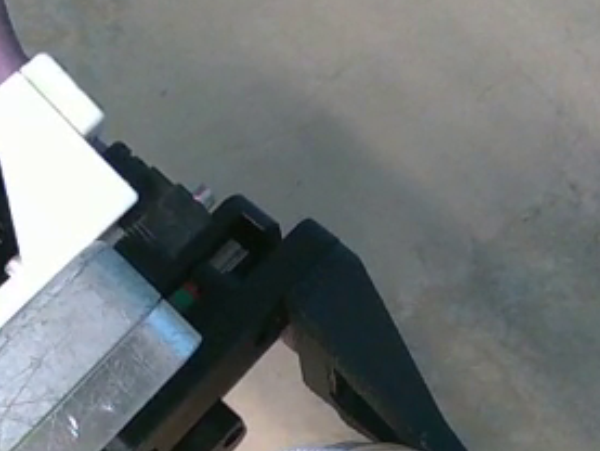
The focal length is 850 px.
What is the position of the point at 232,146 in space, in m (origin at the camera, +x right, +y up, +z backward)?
(-0.035, 0.040, -0.439)

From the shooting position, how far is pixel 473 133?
1.386ft

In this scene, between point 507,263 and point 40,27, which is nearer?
point 507,263

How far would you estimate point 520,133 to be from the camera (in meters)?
0.419

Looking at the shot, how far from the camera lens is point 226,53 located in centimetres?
46.7

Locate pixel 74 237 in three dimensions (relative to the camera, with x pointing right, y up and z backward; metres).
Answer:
(-0.036, -0.002, -0.137)

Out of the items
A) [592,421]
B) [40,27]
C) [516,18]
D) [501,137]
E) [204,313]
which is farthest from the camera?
[40,27]

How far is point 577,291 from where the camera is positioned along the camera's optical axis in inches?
14.88

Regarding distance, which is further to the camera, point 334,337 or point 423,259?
point 423,259

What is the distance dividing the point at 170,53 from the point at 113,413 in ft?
1.195

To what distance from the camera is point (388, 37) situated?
45.6 cm

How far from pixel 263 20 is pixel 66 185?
0.351 meters

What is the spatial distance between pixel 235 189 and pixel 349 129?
2.60 inches

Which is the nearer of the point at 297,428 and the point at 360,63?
the point at 297,428

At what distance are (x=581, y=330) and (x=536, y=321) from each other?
20mm

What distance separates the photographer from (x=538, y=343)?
370 mm

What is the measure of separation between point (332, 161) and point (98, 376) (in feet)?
0.996

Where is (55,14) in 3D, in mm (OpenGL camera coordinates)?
(-143, 123, -498)

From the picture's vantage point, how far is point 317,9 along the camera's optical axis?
472 millimetres

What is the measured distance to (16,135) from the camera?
0.142 m

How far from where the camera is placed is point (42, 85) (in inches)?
5.66

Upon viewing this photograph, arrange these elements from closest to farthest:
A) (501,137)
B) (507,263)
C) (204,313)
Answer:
1. (204,313)
2. (507,263)
3. (501,137)

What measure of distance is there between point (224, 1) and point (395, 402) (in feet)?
1.119
